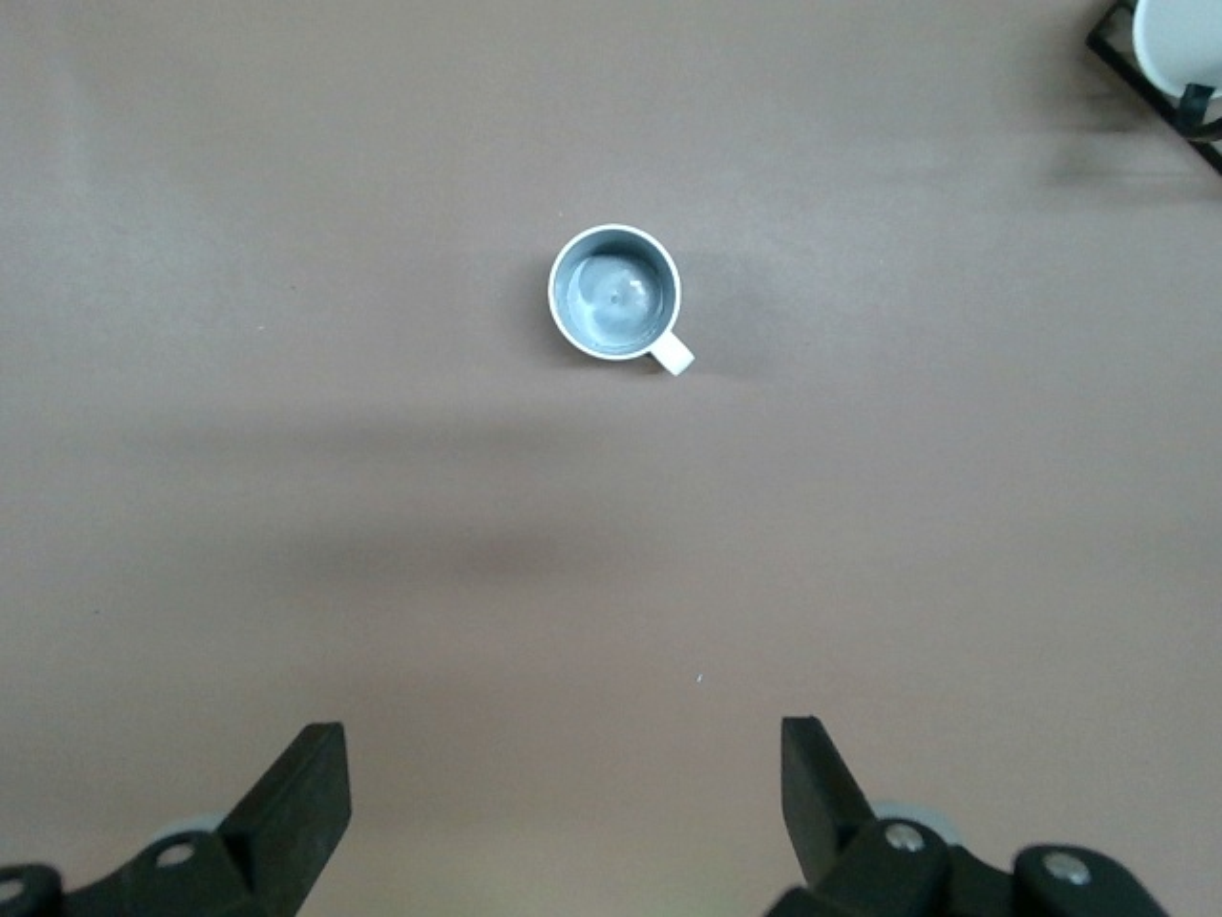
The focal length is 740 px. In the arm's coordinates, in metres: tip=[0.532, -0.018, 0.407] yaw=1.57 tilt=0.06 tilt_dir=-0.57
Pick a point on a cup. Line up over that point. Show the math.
Cup: at (613, 285)
Where the gripper would land: (613, 451)
Gap right in the image ≈ 0.002 m
Gap up in the image ≈ 0.123 m
Image right, in the arm's axes = (cos(yaw), sin(yaw)) = (cos(1.57), sin(1.57)) = (0.001, 1.000)
Image up, in the arm's axes = (-sin(yaw), cos(yaw)) = (-1.000, 0.001)
Move = gap right × image right + gap up × image up = 0.002 × (0.001, 1.000) + 0.123 × (-1.000, 0.001) = (-0.123, 0.002) m
New position = tip + move = (0.532, -0.018) + (-0.123, 0.002) = (0.409, -0.016) m
Distance to move = √((-0.123)² + 0.002²) = 0.123 m
Lined up before the move (within 0.02 m)? 0.123 ≥ 0.02, so no
